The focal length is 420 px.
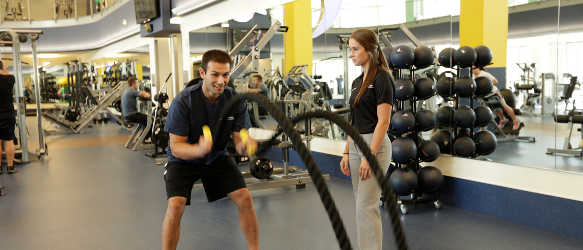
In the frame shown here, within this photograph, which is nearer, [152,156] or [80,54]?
[152,156]

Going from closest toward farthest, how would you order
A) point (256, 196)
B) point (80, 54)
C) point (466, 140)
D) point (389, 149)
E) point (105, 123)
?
point (389, 149), point (466, 140), point (256, 196), point (105, 123), point (80, 54)

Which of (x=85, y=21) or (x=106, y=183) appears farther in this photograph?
(x=85, y=21)

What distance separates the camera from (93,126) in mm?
14352

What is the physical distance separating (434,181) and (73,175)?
489cm

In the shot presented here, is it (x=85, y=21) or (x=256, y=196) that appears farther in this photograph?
(x=85, y=21)

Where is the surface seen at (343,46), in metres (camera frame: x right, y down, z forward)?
(0.71, -1.06, 5.68)

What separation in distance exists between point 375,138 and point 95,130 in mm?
12368

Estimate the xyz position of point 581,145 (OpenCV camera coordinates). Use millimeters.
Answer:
(2209, 154, 3191)

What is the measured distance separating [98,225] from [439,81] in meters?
3.39

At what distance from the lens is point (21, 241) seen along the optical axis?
10.8 ft

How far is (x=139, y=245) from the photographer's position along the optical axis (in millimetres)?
3146

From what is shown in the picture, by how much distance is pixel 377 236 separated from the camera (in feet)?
7.70

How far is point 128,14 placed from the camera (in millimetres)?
12555

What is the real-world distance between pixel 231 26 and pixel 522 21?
503 centimetres

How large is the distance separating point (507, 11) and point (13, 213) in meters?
4.97

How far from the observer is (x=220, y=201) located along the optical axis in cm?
439

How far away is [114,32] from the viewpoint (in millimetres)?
14133

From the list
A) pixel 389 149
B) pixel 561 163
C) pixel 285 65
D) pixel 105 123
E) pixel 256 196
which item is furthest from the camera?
pixel 105 123

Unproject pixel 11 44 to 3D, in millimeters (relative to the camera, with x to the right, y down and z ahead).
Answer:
(-4563, -1311, 6828)

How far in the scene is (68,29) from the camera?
16250 millimetres

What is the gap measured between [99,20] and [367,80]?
15.9 meters

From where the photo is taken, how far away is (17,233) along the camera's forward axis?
347 cm
